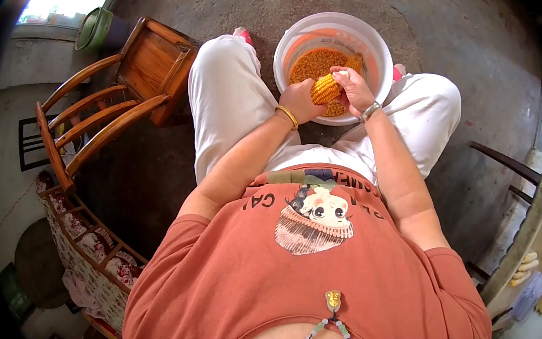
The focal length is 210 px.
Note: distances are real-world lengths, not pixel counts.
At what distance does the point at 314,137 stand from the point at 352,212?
647 millimetres

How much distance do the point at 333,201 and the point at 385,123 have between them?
0.683 feet

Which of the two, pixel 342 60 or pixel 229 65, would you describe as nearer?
pixel 229 65

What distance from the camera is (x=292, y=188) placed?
291 mm

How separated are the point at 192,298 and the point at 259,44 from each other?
0.90 meters

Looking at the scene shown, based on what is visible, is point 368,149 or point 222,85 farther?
point 368,149

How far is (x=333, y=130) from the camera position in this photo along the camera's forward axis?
85.4 centimetres

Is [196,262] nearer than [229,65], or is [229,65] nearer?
[196,262]

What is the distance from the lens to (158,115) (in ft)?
1.90

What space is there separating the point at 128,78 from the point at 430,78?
928 millimetres

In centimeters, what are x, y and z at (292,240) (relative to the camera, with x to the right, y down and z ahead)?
(2.2, 7.6, 21.2)

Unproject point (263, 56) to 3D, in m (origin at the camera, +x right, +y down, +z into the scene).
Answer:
(-0.042, -0.475, 0.780)

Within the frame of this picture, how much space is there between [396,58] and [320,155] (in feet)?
2.40

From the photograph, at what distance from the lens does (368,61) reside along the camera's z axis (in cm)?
54.0

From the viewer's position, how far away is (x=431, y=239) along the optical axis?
22.8cm

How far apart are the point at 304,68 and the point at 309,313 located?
0.76 meters

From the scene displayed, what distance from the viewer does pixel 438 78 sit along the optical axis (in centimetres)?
31.6

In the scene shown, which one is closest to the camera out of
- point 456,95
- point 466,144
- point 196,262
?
point 196,262

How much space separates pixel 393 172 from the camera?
1.080 ft

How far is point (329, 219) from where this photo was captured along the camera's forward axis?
0.24 m

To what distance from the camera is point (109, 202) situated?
1176 millimetres

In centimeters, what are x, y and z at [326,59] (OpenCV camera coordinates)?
(19.9, -41.8, 68.4)

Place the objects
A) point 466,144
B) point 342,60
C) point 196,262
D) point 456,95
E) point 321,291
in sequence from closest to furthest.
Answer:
point 321,291
point 196,262
point 456,95
point 342,60
point 466,144
